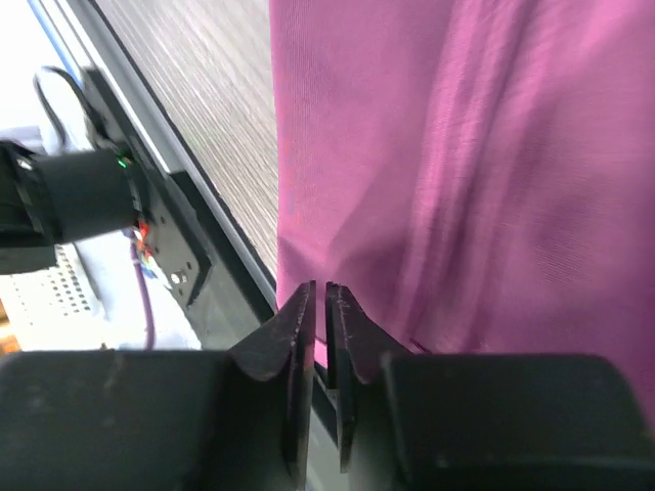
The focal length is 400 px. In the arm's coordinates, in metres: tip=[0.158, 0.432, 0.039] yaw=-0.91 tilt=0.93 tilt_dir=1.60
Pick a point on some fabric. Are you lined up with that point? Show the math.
Fabric: at (467, 143)
Going straight down, the gripper lands at: (342, 284)
Offset right in the image ≈ 0.046 m
Offset up in the image ≈ 0.058 m
Image right, in the arm's axes = (cos(yaw), sin(yaw)) = (cos(-0.91), sin(-0.91)) = (0.614, -0.790)
Image up, in the arm's axes = (-sin(yaw), cos(yaw)) = (0.790, 0.614)
Move = offset right × image right + offset up × image up = 0.046 × (0.614, -0.790) + 0.058 × (0.790, 0.614) = (0.074, -0.001) m
Target = tip + move = (0.158, 0.432) + (0.074, -0.001) = (0.232, 0.431) m
Distance to move = √(0.074² + (-0.001)²) = 0.074 m
Lined up (within 0.02 m)? 0.074 ≥ 0.02, so no
